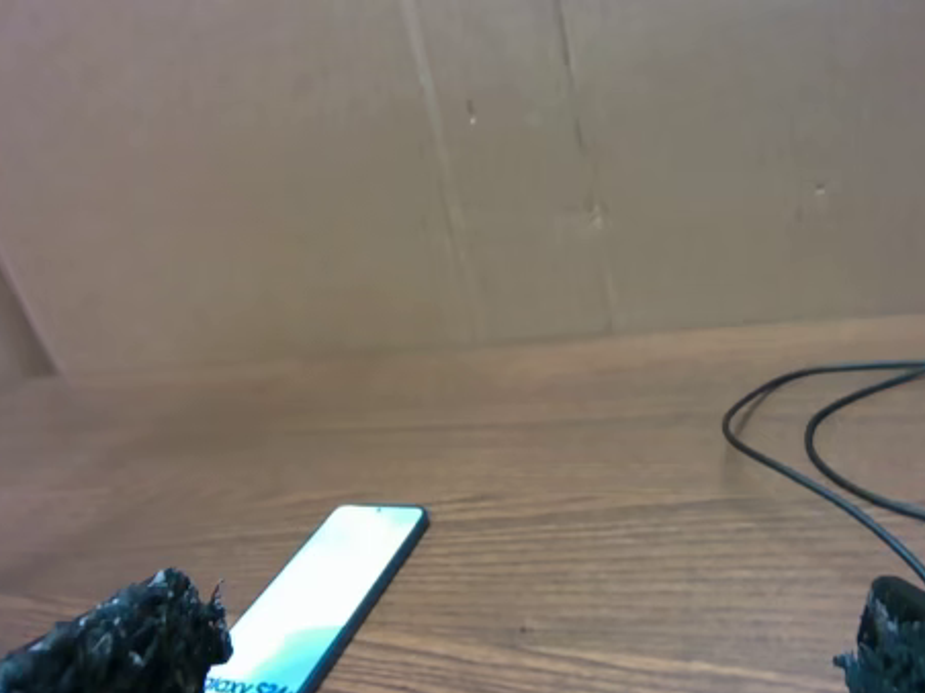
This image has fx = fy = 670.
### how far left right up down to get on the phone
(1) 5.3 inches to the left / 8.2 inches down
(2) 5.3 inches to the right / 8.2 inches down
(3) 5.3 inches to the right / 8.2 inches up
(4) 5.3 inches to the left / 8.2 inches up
1

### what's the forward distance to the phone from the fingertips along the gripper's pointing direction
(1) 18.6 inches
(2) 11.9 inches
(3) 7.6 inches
3

